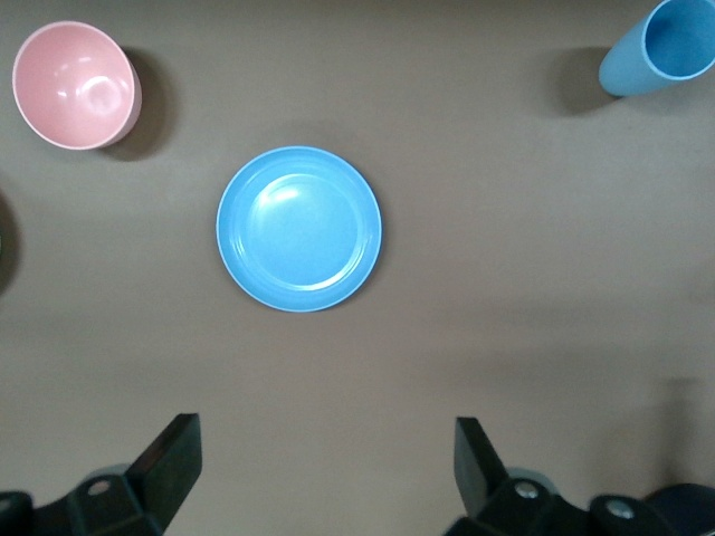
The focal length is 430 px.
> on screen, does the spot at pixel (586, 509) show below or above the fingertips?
below
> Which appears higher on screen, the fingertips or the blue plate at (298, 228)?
the blue plate at (298, 228)
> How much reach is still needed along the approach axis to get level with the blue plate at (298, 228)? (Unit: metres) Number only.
0.380
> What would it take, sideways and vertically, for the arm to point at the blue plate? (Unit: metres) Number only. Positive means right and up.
-0.061, 0.067
